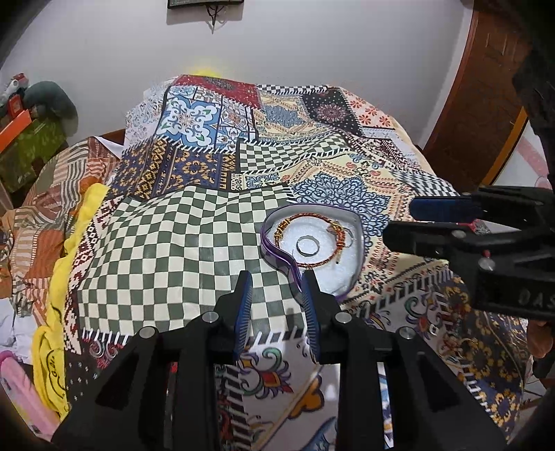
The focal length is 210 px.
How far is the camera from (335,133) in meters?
0.398

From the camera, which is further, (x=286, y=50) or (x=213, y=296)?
(x=286, y=50)

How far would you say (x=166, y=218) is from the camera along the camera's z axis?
205 millimetres

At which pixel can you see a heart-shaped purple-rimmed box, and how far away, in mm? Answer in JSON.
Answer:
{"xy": [314, 250], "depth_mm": 191}

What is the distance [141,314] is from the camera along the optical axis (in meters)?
0.151

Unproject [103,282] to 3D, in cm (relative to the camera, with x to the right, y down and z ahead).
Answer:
(-17.4, 5.8, 15.3)

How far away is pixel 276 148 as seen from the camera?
40.6cm

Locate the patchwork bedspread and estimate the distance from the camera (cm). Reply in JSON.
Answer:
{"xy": [194, 243], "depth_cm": 19.8}

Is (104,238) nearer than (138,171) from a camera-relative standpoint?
Yes

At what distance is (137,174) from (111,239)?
149 millimetres

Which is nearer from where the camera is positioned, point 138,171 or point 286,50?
point 138,171

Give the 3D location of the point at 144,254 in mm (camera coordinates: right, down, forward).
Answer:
(-129, 30, 176)

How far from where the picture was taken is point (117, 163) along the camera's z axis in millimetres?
570

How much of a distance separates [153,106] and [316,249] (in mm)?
438

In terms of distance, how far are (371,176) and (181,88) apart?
43.5cm

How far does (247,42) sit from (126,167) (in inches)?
42.40

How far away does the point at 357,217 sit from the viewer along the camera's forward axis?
0.675ft

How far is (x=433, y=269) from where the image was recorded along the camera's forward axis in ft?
0.560

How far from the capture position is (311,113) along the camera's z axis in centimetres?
57.1
